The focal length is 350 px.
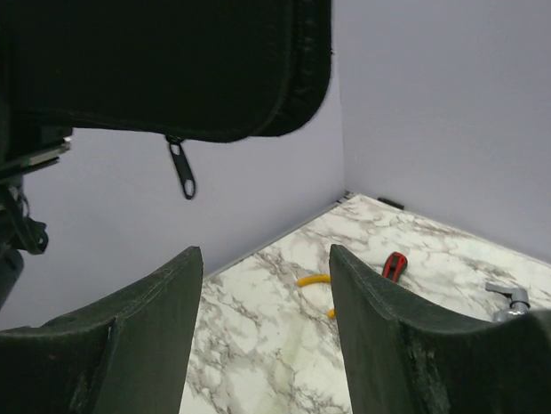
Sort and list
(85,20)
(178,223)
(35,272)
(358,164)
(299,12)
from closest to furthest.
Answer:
(299,12)
(85,20)
(35,272)
(178,223)
(358,164)

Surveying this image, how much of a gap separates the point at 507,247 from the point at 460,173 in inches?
7.07

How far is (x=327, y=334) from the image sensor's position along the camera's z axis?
59.1cm

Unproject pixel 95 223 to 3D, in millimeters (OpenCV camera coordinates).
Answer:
(-326, 31, 631)

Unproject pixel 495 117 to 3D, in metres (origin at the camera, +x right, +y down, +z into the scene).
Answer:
(0.405, -0.164, 0.632)

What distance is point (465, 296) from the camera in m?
0.62

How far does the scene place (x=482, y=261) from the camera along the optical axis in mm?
686

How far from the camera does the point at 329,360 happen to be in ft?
1.80

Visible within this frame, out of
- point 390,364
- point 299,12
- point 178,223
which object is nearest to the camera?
point 390,364

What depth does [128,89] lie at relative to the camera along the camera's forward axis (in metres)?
0.13

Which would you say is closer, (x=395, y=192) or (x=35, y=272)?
(x=35, y=272)

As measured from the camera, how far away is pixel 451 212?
0.79 m

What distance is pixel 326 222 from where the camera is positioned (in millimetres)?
885

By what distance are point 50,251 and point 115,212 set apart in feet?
0.41

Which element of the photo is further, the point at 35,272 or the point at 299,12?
the point at 35,272

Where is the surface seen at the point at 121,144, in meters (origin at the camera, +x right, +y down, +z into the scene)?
(-0.272, -0.110, 0.615)

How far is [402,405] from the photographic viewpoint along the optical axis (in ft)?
0.22

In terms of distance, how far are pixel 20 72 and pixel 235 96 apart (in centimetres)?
11.8

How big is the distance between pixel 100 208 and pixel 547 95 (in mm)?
782

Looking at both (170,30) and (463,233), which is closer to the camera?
(170,30)

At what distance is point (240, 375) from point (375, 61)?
2.287 feet

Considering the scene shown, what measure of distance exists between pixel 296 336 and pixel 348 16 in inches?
27.28

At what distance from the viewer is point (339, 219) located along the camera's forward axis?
0.89 metres
